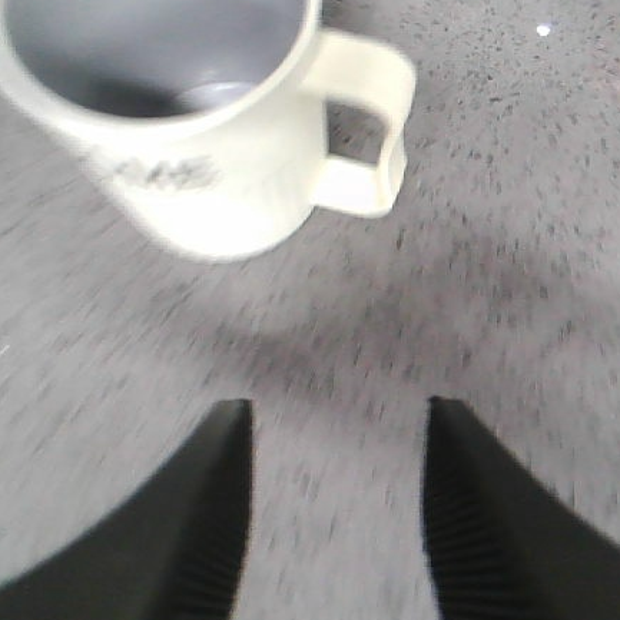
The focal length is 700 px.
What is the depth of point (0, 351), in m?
0.24
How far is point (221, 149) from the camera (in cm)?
17.8
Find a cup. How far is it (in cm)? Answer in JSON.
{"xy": [185, 72], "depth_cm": 25.8}
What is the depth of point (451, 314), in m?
0.24
